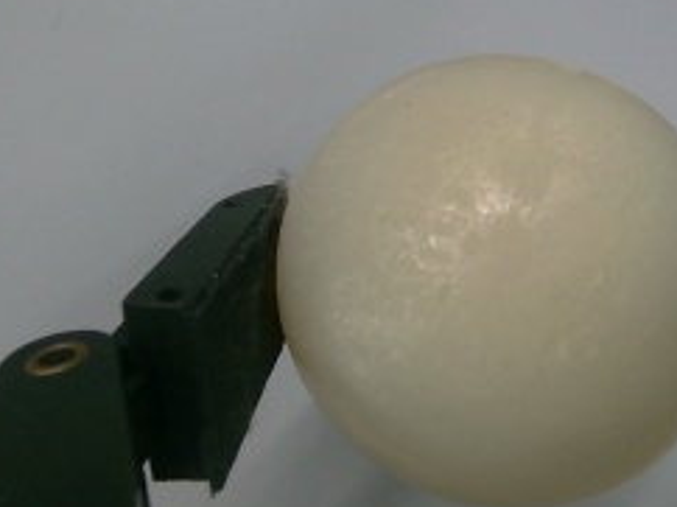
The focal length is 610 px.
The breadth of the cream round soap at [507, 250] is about 6.0 centimetres.
